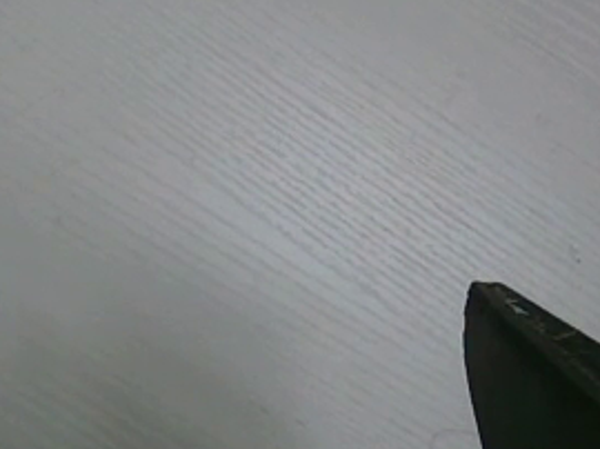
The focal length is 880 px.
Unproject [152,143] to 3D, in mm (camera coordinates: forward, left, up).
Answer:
(262, 45, 25)

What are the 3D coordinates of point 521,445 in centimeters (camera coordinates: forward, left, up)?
(12.0, -3.0, -3.0)

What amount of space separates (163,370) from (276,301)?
0.128ft

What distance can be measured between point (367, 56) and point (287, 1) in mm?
31

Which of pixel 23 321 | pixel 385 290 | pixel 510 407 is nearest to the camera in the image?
pixel 510 407

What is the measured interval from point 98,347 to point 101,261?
25mm

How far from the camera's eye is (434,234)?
27.4 cm

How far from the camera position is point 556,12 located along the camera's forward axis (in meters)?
0.291

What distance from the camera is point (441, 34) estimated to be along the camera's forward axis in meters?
0.283

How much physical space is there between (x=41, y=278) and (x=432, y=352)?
0.119m

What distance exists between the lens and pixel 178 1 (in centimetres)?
26.9

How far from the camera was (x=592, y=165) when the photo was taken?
11.26 inches

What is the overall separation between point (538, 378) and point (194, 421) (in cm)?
15.9

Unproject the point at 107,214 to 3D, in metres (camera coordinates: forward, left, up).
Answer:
(0.257, 0.057, 0.003)

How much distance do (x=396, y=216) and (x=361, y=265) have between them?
1.9 centimetres

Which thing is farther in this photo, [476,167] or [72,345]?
[476,167]

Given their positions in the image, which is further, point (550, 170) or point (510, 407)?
point (550, 170)

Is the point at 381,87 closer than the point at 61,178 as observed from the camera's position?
No

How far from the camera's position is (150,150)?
261 mm

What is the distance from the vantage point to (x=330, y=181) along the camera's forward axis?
270 millimetres

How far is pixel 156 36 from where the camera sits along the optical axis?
26.6 cm

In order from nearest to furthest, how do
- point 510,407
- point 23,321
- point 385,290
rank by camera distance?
point 510,407 < point 23,321 < point 385,290

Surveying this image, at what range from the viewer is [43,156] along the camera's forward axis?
0.838ft
